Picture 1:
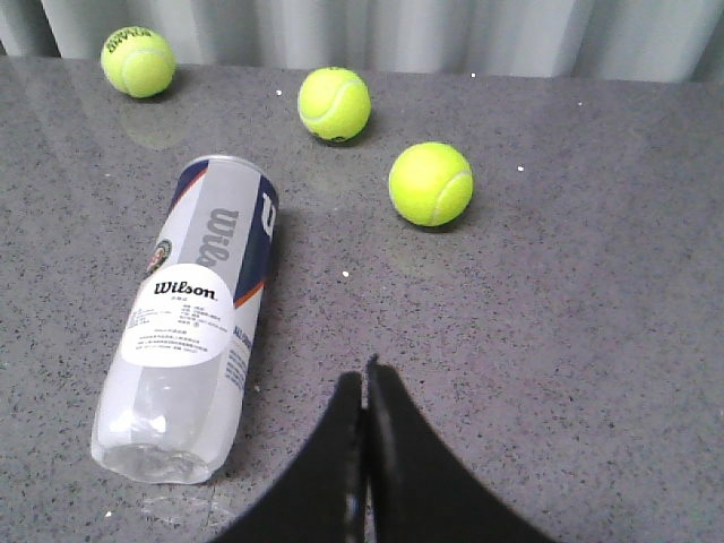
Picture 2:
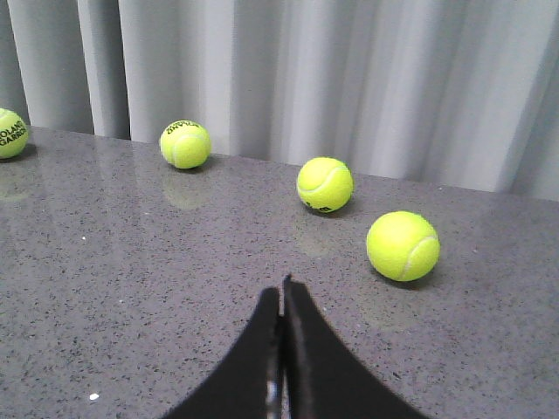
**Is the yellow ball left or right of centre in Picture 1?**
left

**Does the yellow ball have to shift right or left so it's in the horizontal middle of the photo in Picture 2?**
left

